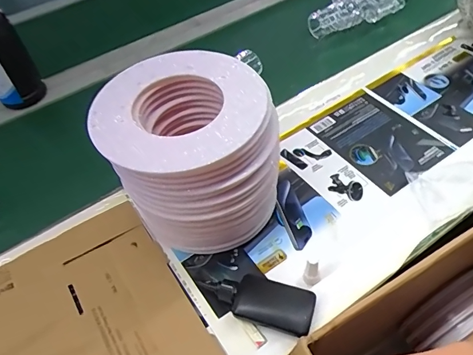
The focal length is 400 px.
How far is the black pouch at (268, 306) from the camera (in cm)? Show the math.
Edges: (236, 292), (313, 316)
Real span ≈ 9.5 cm
Span in pixels = sqrt((313 - 236)^2 + (316 - 292)^2) = 81 px
Depth = focal length * real span / span in pixels = 400 * 9.5 / 81 = 46.9 cm
